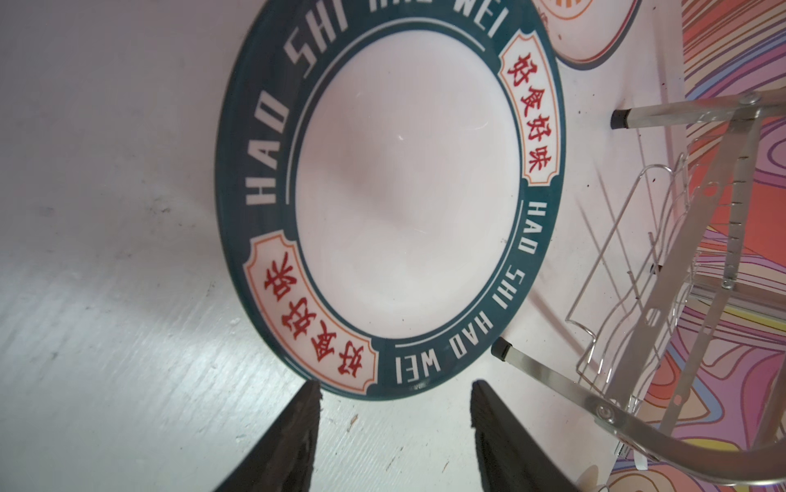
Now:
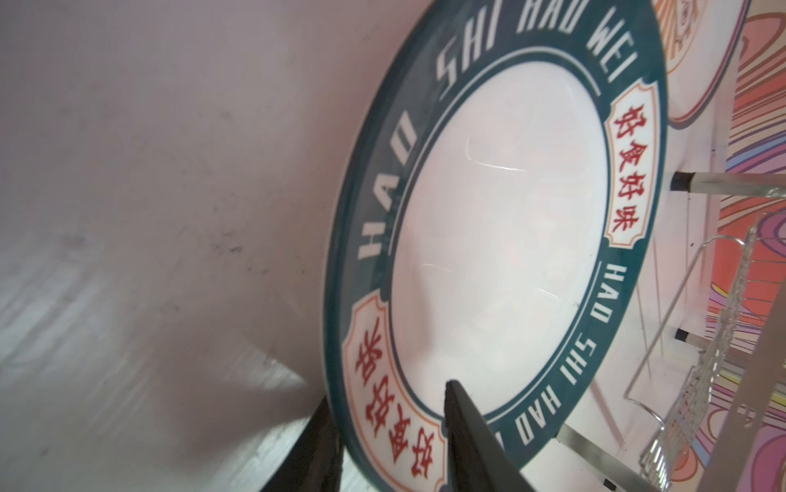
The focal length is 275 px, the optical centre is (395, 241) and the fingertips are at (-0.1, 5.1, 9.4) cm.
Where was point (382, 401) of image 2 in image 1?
[301, 315]
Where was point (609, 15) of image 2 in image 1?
out of view
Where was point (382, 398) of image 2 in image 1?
[301, 313]
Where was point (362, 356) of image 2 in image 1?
[272, 279]
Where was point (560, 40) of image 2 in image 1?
[423, 10]
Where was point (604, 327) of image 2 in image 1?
[531, 258]
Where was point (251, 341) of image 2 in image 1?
[193, 277]
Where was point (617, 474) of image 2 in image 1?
[559, 386]
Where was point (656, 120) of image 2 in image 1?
[546, 65]
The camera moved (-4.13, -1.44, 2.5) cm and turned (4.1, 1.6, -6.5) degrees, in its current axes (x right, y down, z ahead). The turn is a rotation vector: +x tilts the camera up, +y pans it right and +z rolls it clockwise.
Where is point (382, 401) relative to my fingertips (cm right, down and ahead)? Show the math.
Match in image 1: (301, 315)
Lens distortion: small
Without the rotation = (301, 315) rotated by (-4.1, -1.6, 6.5) degrees = (281, 325)
Parallax in x = 281 − 382 = -101 px
Pixels from centre = 281 − 395 = -114 px
Depth = (focal length × move right − pixels from centre × move ahead) ÷ parallax = (275 × (-4.13) − (-114) × 2.5) ÷ (-101) = (-1135.75 − (-285)) ÷ (-101) = -850.75 ÷ (-101) = 8.4 cm
Right of the camera ≈ -0.4 cm
Down from the camera ≈ 4.6 cm
From the fingertips = (right, down, depth) − fingertips = (-0.4, 4.6, 8.4) − (-0.1, 5.1, 9.4) = (-0.3, -0.5, -1.0) cm
Is that point where the fingertips would close? yes
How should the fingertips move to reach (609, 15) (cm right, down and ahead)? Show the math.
Match in image 1: out of view, so can't triangulate
Depth by eye ≈ 10.2 cm
Right of the camera ≈ 7.9 cm
Down from the camera ≈ -7.8 cm
From the fingertips = (right, down, depth) − fingertips = (7.9, -7.8, 10.2) − (-0.1, 5.1, 9.4) = (8.0, -12.9, 0.8) cm
Is that point where the fingertips would close? no
